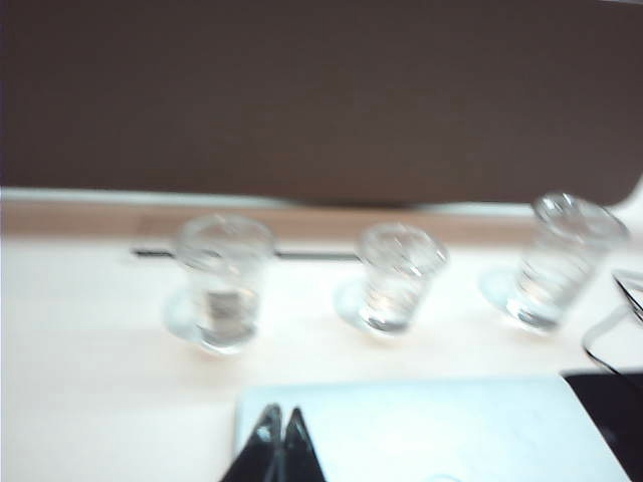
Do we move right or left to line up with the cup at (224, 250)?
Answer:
The cup at (224, 250)? left.
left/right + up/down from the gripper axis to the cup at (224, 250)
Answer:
It's 9.4 cm left and 13.8 cm down.
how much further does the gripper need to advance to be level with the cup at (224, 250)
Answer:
31.0 cm ahead.
